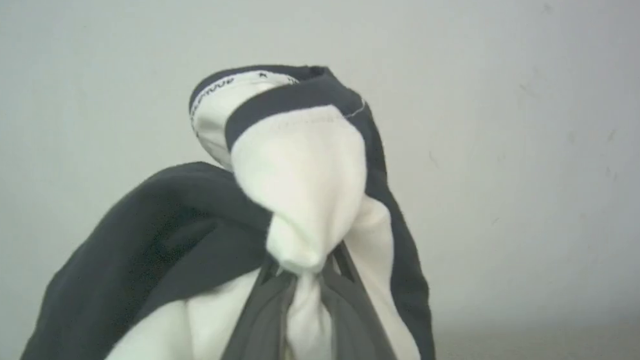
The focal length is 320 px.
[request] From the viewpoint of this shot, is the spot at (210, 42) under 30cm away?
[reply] No.
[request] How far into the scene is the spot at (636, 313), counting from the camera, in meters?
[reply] 0.548m.
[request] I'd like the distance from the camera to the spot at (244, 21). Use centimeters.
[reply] 39.4cm.
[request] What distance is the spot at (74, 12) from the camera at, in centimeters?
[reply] 39.3cm.
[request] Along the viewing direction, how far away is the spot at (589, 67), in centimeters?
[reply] 39.7cm.
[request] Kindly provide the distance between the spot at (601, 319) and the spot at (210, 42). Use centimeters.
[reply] 79.6cm.
